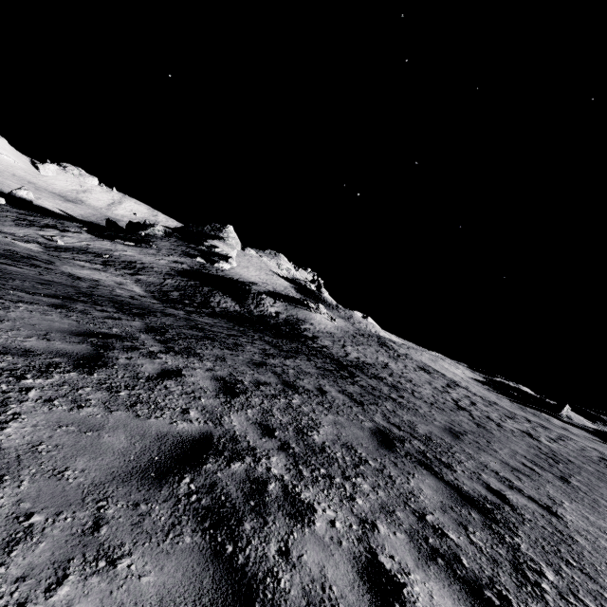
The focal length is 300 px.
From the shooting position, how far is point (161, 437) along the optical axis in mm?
3064

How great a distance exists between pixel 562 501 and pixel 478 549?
475cm

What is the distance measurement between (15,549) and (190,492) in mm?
1079

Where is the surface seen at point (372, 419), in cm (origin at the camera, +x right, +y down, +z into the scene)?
(157, 265, 693)

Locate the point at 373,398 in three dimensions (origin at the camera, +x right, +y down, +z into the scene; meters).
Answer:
(2.19, 3.00, 9.55)

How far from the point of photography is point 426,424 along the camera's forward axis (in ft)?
28.3

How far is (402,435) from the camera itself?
257 inches

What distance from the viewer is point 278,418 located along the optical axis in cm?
483

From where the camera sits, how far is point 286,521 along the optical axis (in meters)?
2.50

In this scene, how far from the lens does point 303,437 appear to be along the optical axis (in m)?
4.43

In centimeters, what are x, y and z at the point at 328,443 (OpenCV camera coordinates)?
(38, 211, 457)

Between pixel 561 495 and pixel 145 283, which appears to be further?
pixel 145 283

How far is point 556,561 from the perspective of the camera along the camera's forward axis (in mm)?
3564

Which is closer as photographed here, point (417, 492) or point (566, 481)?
point (417, 492)

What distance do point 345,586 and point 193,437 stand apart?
78.1 inches

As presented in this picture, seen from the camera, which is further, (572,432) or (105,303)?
(572,432)

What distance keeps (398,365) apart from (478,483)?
23.4 meters

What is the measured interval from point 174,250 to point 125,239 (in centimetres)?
828

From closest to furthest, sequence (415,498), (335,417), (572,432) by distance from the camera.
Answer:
(415,498), (335,417), (572,432)

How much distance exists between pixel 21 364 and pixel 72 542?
2765mm

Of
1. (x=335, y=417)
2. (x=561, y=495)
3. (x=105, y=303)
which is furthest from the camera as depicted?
(x=105, y=303)

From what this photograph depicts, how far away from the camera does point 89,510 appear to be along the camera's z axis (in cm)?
193

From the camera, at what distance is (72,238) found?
1437 inches
